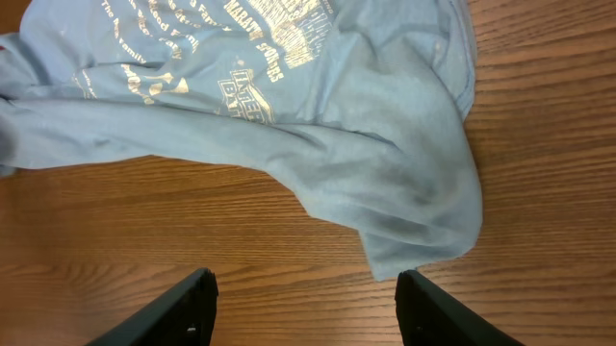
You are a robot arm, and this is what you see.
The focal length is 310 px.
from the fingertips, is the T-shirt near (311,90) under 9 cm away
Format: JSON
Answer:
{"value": false}
